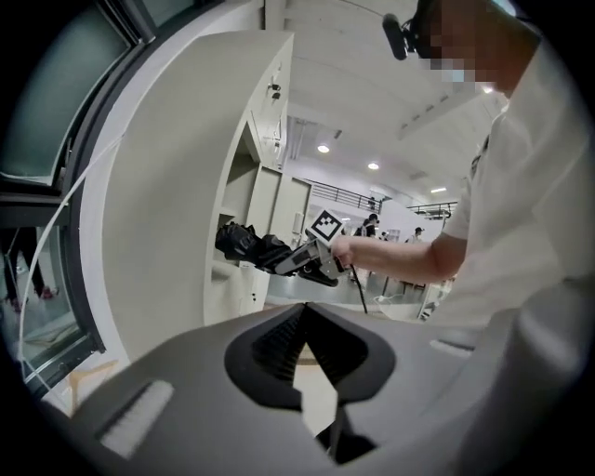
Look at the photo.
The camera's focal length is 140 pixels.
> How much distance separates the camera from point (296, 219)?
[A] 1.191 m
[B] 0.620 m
[B] 0.620 m
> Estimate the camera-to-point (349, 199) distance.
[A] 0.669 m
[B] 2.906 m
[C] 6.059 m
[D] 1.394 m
[C] 6.059 m
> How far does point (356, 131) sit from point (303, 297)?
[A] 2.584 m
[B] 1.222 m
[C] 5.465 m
[A] 2.584 m
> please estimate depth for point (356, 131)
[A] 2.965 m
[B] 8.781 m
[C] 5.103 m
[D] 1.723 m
[D] 1.723 m
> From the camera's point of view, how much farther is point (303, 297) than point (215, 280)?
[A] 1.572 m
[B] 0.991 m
[A] 1.572 m
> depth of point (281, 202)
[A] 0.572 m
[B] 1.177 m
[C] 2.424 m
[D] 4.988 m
[A] 0.572 m
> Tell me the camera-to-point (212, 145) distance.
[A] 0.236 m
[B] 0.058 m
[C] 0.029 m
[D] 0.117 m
[A] 0.236 m
